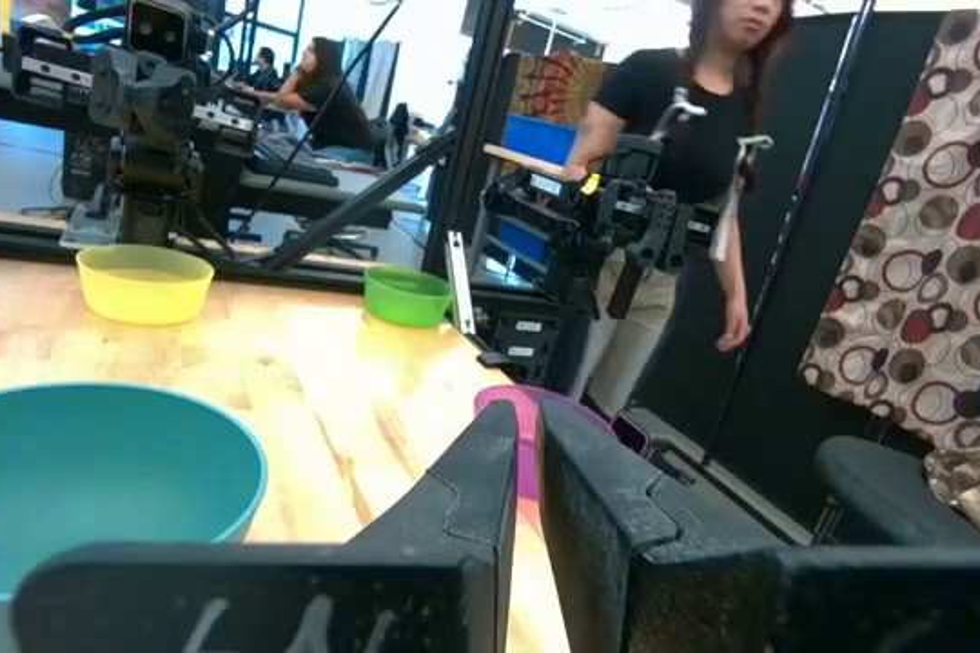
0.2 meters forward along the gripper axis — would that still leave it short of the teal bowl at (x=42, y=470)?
No
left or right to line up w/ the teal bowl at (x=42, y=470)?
Left
